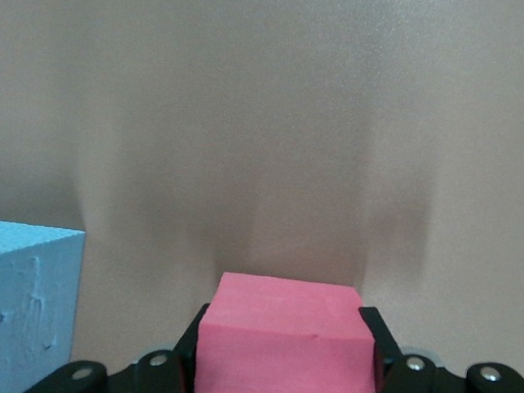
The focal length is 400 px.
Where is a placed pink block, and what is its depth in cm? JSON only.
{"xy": [286, 345], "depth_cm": 11.9}
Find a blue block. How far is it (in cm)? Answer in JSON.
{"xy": [33, 261], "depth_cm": 14.8}
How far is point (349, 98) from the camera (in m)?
0.180
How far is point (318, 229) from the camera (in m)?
0.181
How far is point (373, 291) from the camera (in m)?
0.182
